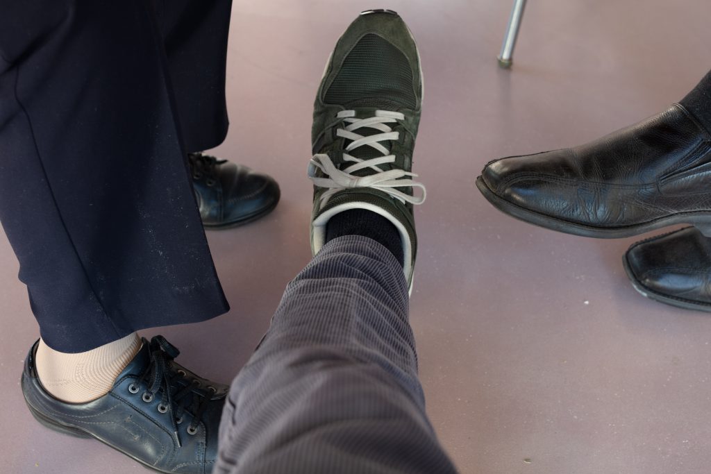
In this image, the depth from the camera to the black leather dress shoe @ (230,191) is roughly 33.6 in.
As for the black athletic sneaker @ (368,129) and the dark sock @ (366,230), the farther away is the black athletic sneaker.
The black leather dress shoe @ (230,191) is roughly 3.7 in across.
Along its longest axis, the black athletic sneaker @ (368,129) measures 11.9 in.
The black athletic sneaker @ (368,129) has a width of 4.5 in.
